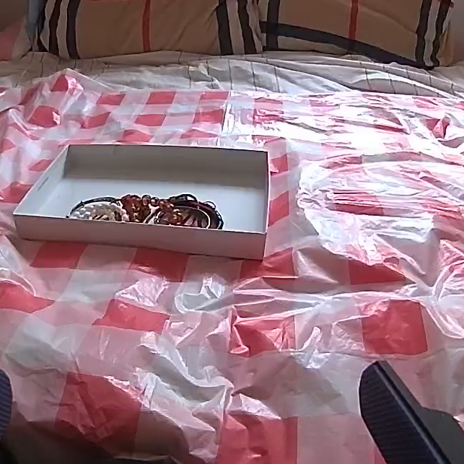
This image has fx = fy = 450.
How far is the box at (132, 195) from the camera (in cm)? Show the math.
Actual size ≈ 30.3 cm
Endpoints: (31, 189), (267, 205)
Apparent size = √((267 − 31)² + (205 − 189)²) = 237 px
Distance from the camera = focal length × actual size ÷ apparent size = 450 × 30.3 ÷ 237 = 57.5 cm
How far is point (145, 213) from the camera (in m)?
0.528
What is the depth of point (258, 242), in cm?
45.2
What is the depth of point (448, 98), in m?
0.813
